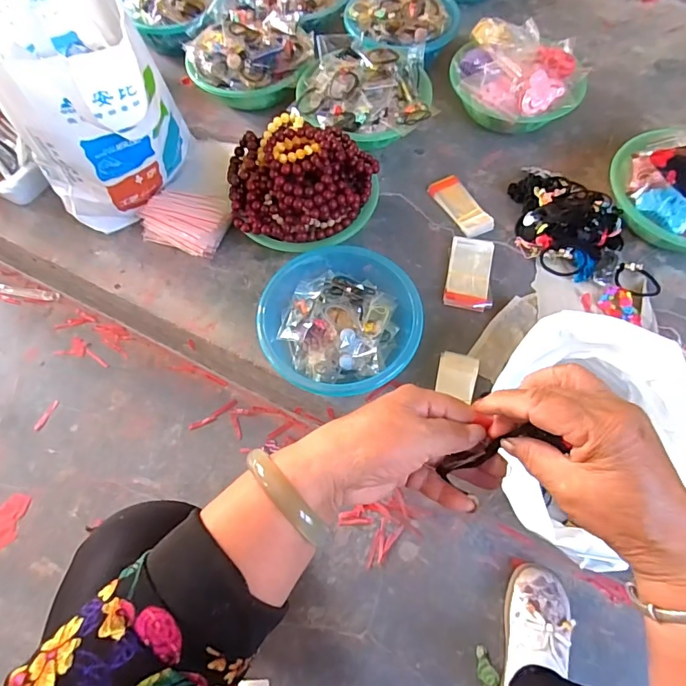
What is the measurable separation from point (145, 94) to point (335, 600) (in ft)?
2.601

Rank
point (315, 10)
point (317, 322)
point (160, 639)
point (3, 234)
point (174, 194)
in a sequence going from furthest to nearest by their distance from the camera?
1. point (315, 10)
2. point (3, 234)
3. point (174, 194)
4. point (317, 322)
5. point (160, 639)

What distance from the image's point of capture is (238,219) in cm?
69.3

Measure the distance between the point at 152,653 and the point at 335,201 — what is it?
576 millimetres

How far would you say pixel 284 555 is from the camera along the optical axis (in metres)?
0.267

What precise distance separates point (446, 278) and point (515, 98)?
1.163ft

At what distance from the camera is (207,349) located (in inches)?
29.32

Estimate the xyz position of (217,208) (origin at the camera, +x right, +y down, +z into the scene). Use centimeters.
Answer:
(-20.3, -21.8, 74.3)

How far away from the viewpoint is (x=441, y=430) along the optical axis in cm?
28.2

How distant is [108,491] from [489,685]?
0.680 metres

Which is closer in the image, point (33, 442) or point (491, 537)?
point (491, 537)

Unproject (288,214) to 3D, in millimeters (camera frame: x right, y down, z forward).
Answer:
(-81, -193, 685)

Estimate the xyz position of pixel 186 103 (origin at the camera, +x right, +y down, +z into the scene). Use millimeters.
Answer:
(-313, -480, 916)

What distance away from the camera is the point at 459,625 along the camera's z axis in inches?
27.61

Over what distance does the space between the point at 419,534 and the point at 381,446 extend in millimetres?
563

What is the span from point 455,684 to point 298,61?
3.535 feet

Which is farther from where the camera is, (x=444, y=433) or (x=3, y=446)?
(x=3, y=446)

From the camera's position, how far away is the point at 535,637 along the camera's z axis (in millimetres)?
638

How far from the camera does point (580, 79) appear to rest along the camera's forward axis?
0.835m

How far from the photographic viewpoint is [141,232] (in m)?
0.787

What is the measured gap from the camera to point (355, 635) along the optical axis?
70.2cm

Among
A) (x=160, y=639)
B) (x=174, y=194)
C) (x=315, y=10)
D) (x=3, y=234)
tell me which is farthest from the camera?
(x=315, y=10)

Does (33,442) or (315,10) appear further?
(315,10)
